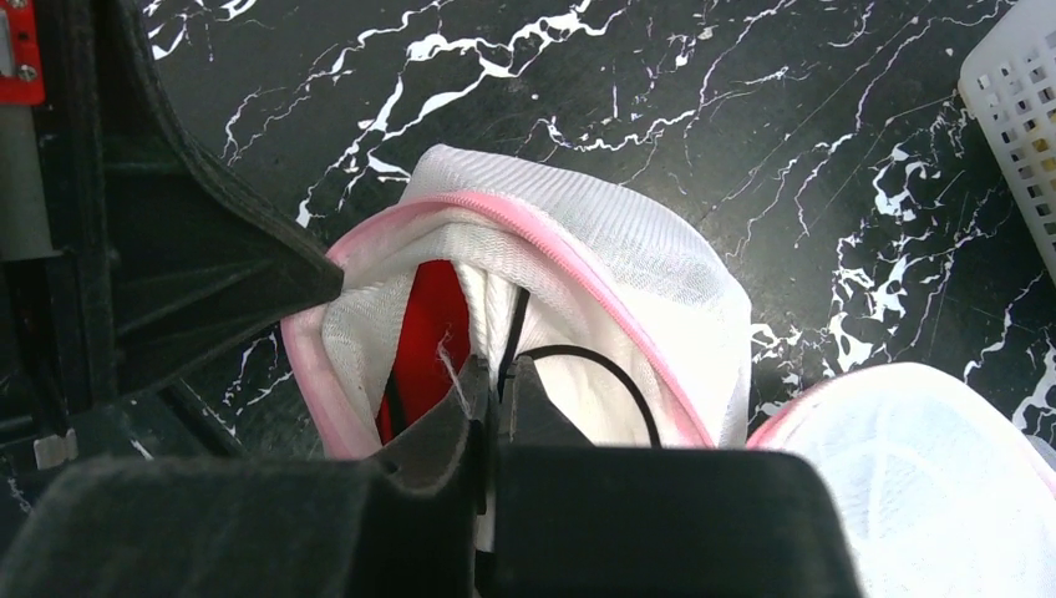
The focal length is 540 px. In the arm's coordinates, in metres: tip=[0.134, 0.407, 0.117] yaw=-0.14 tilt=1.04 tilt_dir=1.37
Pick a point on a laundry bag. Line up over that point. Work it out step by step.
Laundry bag: at (518, 246)
Spot straight below the gripper: (488, 378)
Error right in the image ≈ 0.003 m
Error up in the image ≈ 0.033 m
Image right, in the arm's axes = (cos(yaw), sin(yaw)) = (cos(-0.14), sin(-0.14)) = (0.990, -0.140)
Image up, in the arm's axes = (-sin(yaw), cos(yaw)) = (0.140, 0.990)
Move = error right × image right + error up × image up = 0.003 × (0.990, -0.140) + 0.033 × (0.140, 0.990) = (0.008, 0.032) m
Goal = tip + move = (0.134, 0.407) + (0.008, 0.032) = (0.142, 0.439) m
Length of the move = √(0.008² + 0.032²) = 0.033 m
Lined up before moving (within 0.02 m)? 0.033 ≥ 0.02, so no
